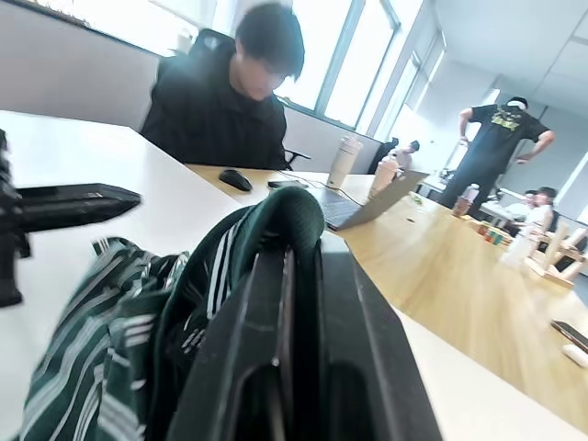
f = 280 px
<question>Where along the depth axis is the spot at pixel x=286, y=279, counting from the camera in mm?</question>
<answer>69</answer>
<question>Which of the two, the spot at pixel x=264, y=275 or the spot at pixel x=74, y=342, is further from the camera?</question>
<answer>spot at pixel x=74, y=342</answer>
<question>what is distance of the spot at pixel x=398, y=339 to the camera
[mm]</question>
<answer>58</answer>
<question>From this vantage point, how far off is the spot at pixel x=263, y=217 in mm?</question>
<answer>81</answer>
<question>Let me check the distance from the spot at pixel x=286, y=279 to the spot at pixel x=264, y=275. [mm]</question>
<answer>6</answer>
